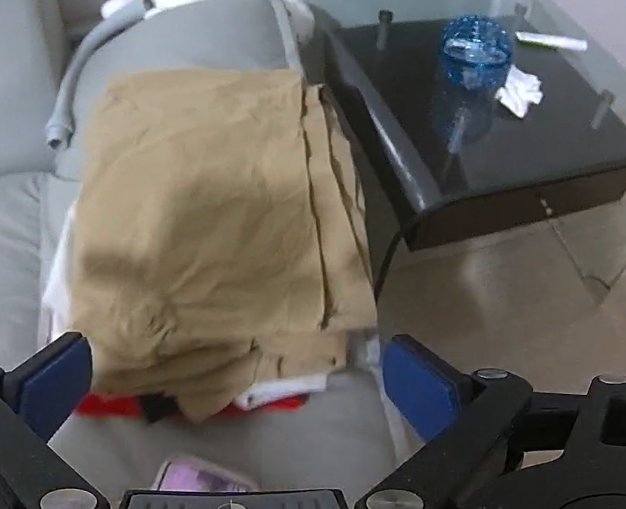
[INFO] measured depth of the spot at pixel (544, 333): 1084 millimetres
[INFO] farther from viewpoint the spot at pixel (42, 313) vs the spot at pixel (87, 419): the spot at pixel (42, 313)
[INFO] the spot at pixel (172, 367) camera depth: 411 millimetres
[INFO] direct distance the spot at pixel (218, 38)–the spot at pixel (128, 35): 147 millimetres
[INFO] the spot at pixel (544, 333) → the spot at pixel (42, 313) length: 955 millimetres
